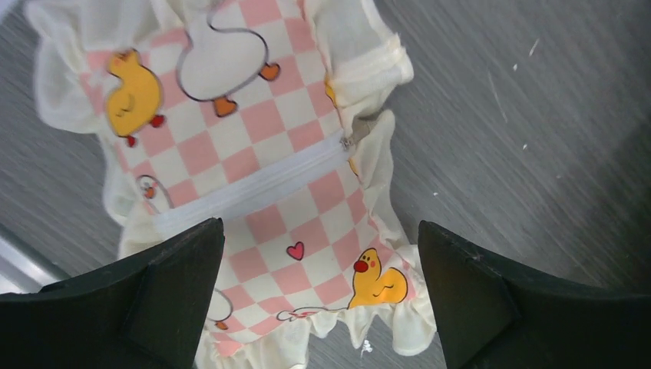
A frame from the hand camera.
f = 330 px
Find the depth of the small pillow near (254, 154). 146 millimeters
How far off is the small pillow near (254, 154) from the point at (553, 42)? 219 millimeters
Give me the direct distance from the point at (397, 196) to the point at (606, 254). 177 millimeters
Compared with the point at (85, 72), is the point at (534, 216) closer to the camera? No
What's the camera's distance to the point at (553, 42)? 224 millimeters
